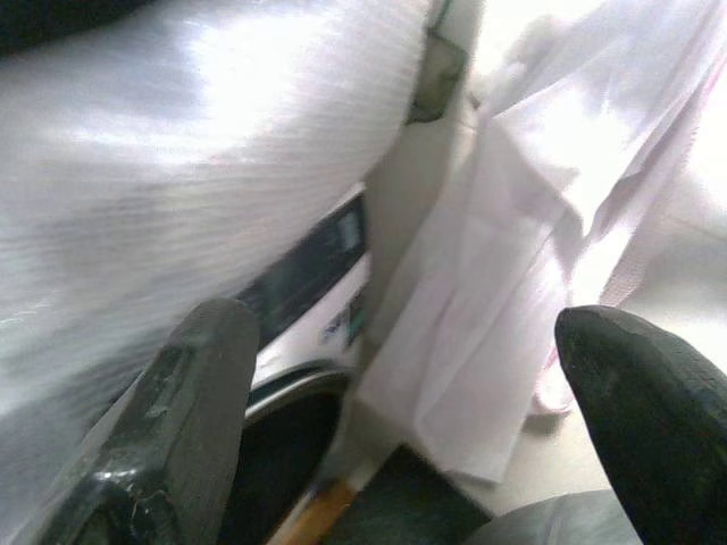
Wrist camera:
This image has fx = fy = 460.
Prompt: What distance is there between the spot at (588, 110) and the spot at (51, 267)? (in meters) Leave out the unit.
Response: 0.342

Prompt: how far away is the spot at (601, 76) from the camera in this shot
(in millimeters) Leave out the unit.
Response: 325

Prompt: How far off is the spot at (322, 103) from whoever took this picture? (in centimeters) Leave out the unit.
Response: 28.9

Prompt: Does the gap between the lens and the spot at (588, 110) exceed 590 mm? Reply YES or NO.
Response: NO

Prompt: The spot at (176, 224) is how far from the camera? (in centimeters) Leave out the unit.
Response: 23.9

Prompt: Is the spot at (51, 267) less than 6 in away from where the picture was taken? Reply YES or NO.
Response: NO

